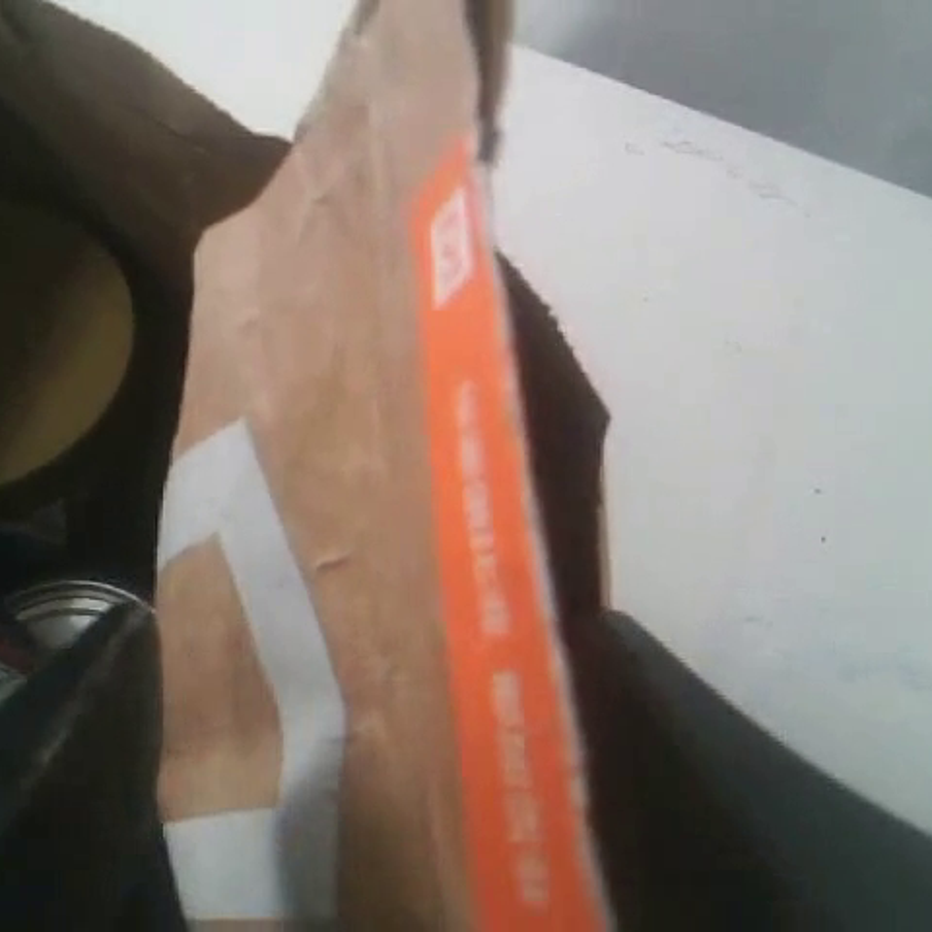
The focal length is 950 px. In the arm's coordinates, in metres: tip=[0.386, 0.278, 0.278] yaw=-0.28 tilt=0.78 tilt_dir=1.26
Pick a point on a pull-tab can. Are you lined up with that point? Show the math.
Pull-tab can: pixel (68, 612)
Where the gripper would land, going straight down: (330, 798)
Gap right in the image ≈ -0.077 m
Gap up in the image ≈ 0.042 m
Image right, in the arm's axes = (cos(yaw), sin(yaw)) = (cos(-0.28), sin(-0.28)) = (0.961, -0.276)
Image up, in the arm's axes = (-sin(yaw), cos(yaw)) = (0.276, 0.961)
Move = gap right × image right + gap up × image up = -0.077 × (0.961, -0.276) + 0.042 × (0.276, 0.961) = (-0.062, 0.062) m
New position = tip + move = (0.386, 0.278) + (-0.062, 0.062) = (0.324, 0.340) m
Length of the move = √((-0.062)² + 0.062²) = 0.088 m
Lined up (within 0.02 m)? 0.088 ≥ 0.02, so no
